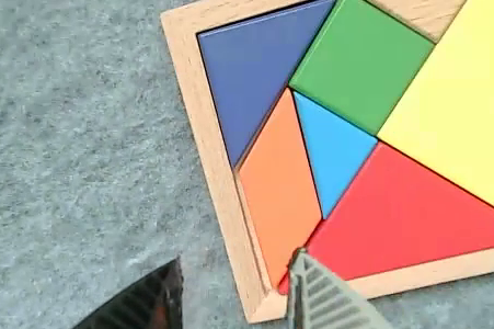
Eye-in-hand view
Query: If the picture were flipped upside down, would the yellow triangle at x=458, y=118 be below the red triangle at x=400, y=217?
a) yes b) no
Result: a
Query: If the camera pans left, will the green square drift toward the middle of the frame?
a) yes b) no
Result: b
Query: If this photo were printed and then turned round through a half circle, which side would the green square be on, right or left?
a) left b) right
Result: a
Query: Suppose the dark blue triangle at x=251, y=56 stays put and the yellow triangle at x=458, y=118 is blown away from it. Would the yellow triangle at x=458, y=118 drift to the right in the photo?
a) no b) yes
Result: b
